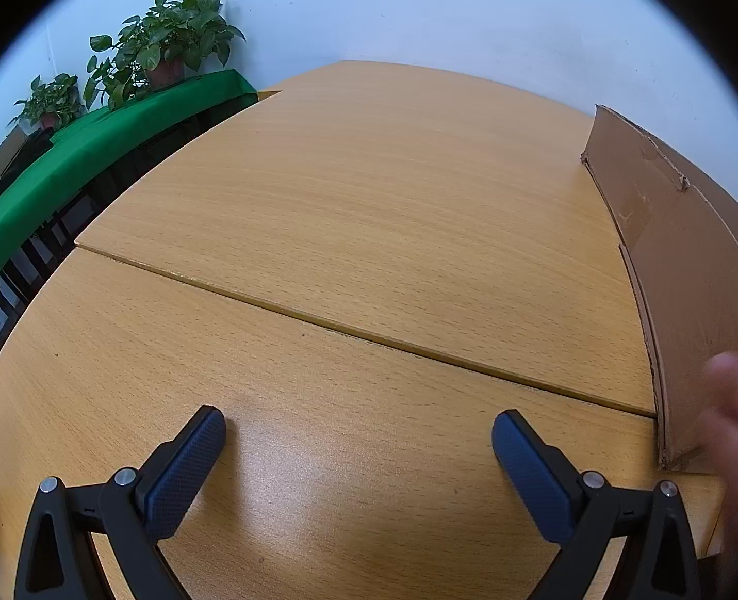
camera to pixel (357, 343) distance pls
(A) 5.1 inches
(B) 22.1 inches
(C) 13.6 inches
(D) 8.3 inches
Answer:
(A) 5.1 inches
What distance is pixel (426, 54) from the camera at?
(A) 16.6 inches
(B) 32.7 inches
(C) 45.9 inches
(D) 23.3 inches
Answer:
(D) 23.3 inches
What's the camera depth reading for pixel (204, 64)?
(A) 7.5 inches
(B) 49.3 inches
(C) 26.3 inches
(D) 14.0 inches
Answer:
(C) 26.3 inches
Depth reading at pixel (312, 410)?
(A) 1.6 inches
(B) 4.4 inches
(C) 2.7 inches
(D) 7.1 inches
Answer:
(B) 4.4 inches
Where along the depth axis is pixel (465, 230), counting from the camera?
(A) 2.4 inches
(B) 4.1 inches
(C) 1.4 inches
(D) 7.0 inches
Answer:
(D) 7.0 inches
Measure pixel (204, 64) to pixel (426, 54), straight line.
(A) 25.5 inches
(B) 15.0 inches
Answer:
(A) 25.5 inches
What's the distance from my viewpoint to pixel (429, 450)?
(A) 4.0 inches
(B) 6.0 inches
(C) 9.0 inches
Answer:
(A) 4.0 inches
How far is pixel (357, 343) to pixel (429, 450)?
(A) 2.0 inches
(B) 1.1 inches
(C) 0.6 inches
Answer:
(A) 2.0 inches
